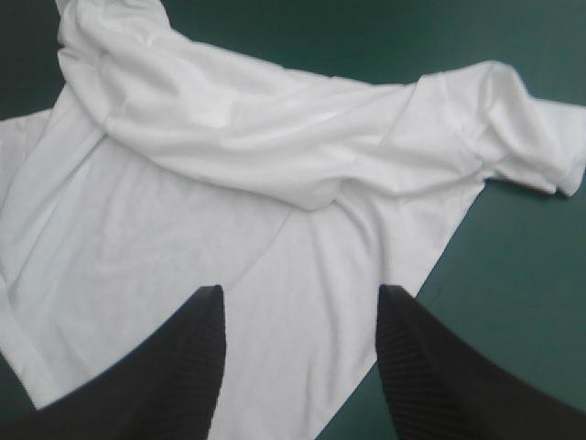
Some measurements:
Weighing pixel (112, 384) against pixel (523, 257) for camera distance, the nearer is pixel (112, 384).
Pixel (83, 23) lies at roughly five hundred thirty-five millimetres from the camera.
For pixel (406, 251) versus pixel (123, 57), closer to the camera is pixel (406, 251).
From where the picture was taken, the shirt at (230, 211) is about four hundred thirty millimetres away.
